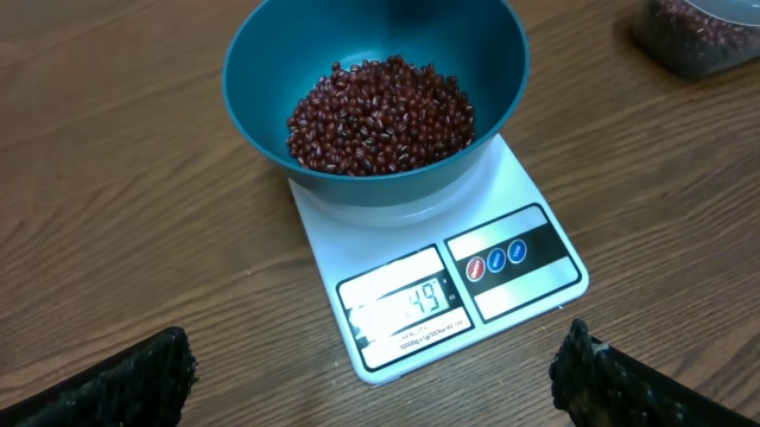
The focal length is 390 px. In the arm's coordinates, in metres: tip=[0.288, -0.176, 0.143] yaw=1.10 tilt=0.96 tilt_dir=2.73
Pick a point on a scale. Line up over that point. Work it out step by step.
Scale: at (447, 266)
Spot straight below the gripper: (398, 393)
Gap right in the image ~ 0.032 m
Gap up in the image ~ 0.070 m
Image right, in the arm's axes = (cos(yaw), sin(yaw)) = (cos(1.10), sin(1.10)) = (0.454, 0.891)
Image up, in the arm's axes = (-sin(yaw), cos(yaw)) = (-0.891, 0.454)
Move = gap right * image right + gap up * image up = 0.032 * (0.454, 0.891) + 0.070 * (-0.891, 0.454) = (-0.048, 0.060) m
Target = tip + move = (0.288, -0.176) + (-0.048, 0.060) = (0.240, -0.116) m
Length of the move = sqrt((-0.048)**2 + 0.060**2) = 0.077 m
Lined up before the move (within 0.02 m)? 0.077 >= 0.02, so no
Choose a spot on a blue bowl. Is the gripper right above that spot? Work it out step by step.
Blue bowl: at (299, 34)
Spot straight below the gripper: (398, 393)
Gap right in the image ~ -0.061 m
Gap up in the image ~ 0.216 m
Image right, in the arm's axes = (cos(yaw), sin(yaw)) = (cos(1.10), sin(1.10)) = (0.454, 0.891)
Image up, in the arm's axes = (-sin(yaw), cos(yaw)) = (-0.891, 0.454)
Move = gap right * image right + gap up * image up = -0.061 * (0.454, 0.891) + 0.216 * (-0.891, 0.454) = (-0.220, 0.044) m
Target = tip + move = (0.288, -0.176) + (-0.220, 0.044) = (0.068, -0.132) m
Length of the move = sqrt((-0.220)**2 + 0.044**2) = 0.224 m
Lined up (within 0.02 m)? 0.224 >= 0.02, so no
